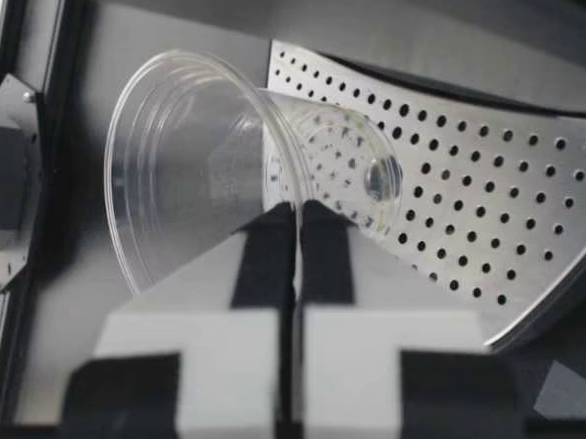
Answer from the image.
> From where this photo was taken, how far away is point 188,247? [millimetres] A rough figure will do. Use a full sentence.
The distance between the lens and point 188,247 is 205 millimetres.
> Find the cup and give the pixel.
193,156
